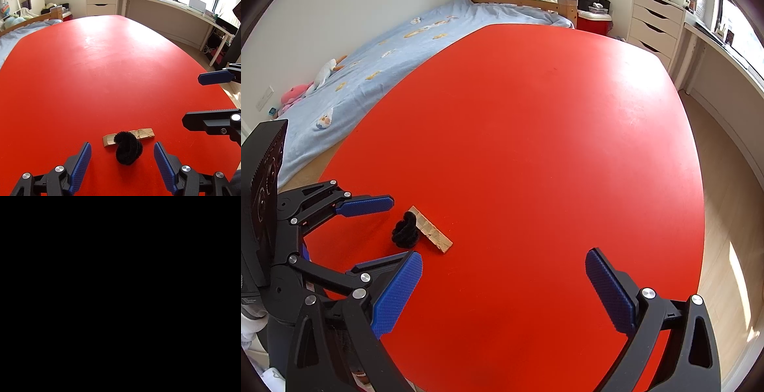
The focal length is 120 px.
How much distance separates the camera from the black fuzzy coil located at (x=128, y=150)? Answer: Approx. 4.3 inches.
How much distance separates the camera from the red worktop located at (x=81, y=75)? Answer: Approx. 7.9 inches.
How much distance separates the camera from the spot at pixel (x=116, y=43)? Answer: Approx. 11.4 inches.
